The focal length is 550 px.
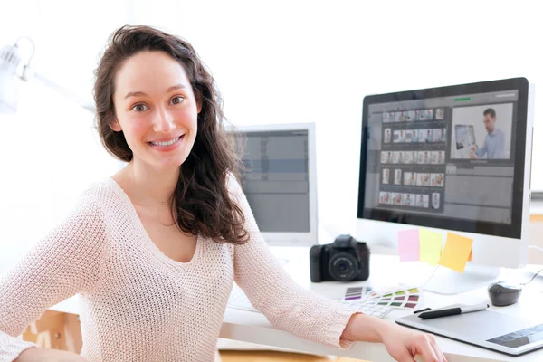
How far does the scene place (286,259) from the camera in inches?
67.6

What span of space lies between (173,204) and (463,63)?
1483 mm

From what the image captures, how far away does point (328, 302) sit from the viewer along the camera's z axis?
1131 millimetres

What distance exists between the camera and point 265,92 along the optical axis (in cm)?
247

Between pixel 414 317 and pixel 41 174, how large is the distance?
4.76 ft

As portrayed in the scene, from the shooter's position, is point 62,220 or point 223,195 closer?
point 62,220

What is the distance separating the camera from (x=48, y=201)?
2.03m

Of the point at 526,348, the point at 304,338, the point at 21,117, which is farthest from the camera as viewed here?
the point at 21,117

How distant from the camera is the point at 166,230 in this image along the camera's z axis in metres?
1.16

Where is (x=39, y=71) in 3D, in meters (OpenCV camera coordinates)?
(-0.59, -0.28, 1.40)

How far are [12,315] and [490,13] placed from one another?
1979 millimetres

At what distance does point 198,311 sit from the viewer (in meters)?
1.09

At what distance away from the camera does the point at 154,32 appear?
1.10 meters

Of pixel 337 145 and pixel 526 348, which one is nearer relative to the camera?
pixel 526 348

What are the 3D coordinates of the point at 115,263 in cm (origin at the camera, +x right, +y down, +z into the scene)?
(-29, 15, 102)

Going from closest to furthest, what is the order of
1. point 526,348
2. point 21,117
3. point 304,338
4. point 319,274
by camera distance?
point 526,348
point 304,338
point 319,274
point 21,117

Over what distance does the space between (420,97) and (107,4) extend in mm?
1587

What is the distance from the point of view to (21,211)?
1885 millimetres

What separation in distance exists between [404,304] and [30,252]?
0.76 m

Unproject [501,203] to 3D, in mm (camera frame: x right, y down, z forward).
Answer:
(519, 50, 1251)

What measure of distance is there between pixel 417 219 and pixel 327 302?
0.42 metres

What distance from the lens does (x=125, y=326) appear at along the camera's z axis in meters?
1.03

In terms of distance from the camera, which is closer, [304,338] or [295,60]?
[304,338]
